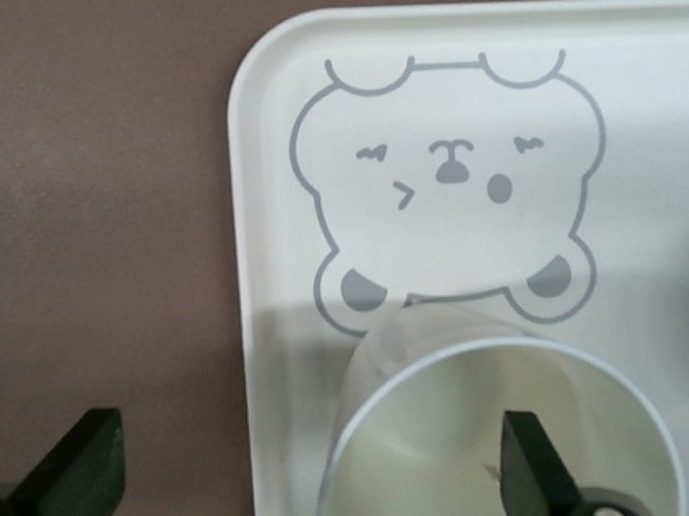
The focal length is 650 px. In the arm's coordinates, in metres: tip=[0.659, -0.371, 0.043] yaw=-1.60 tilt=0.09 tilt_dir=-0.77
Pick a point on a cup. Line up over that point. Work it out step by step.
Cup: pixel (478, 462)
Where the gripper would land: (311, 446)
Gap right in the picture ≈ 0.054 m
Gap up in the picture ≈ -0.024 m
Picture right, in the arm's axes = (cos(yaw), sin(yaw)) = (cos(-1.60), sin(-1.60)) = (-0.029, -1.000)
Picture up, in the arm's axes = (-sin(yaw), cos(yaw)) = (1.000, -0.029)
Move = gap right · picture right + gap up · picture up = 0.054 · (-0.029, -1.000) + (-0.024) · (1.000, -0.029) = (-0.026, -0.053) m
New position = tip + move = (0.659, -0.371) + (-0.026, -0.053) = (0.633, -0.424) m
Length of the move = √((-0.026)² + (-0.053)²) = 0.059 m
Already lined up (within 0.02 m)? 0.059 ≥ 0.02, so no
